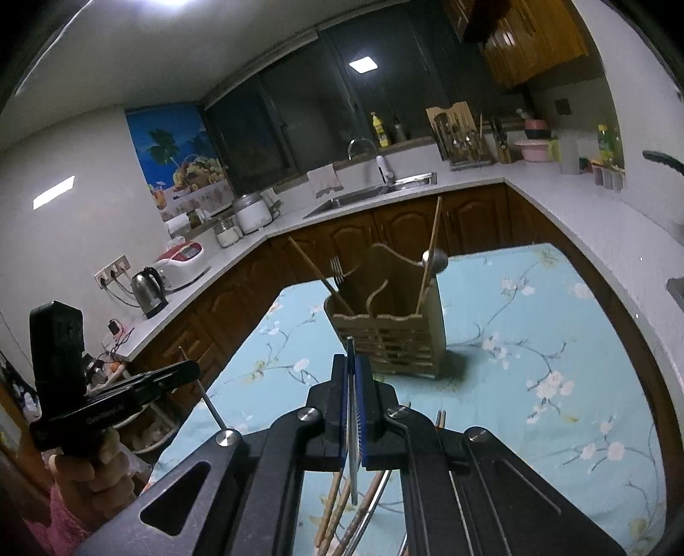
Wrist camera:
**Relative to the camera, is the surface at (336, 129) nearer than the surface at (401, 513)?**
no

**Is a rice cooker in the frame?**
yes

**Does the surface at (297, 85) lie beyond 110 cm of the camera?**
yes

